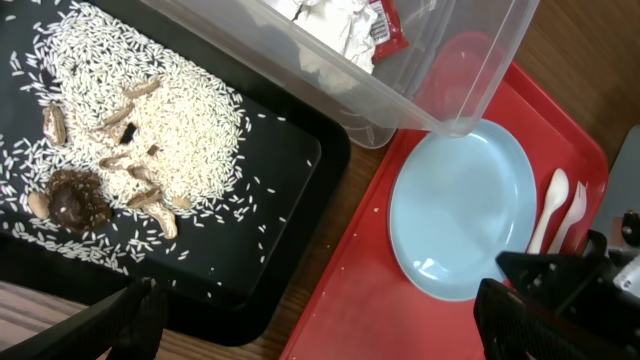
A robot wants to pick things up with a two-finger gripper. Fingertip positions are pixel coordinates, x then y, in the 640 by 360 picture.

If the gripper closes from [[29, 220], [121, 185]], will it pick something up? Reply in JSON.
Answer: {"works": true}

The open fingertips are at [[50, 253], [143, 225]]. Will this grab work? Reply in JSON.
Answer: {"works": false, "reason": "slips"}

